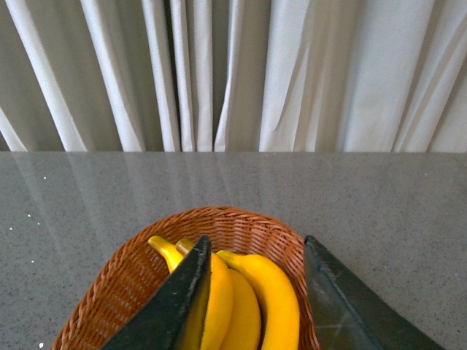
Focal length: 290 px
fingertip distance (the banana at pixel <273, 288>):
0.220 m
TCP line-up move for the wicker basket at pixel <135, 271>:
0.121 m left, 0.188 m down
camera range to the wicker basket at pixel <135, 271>:
0.331 m
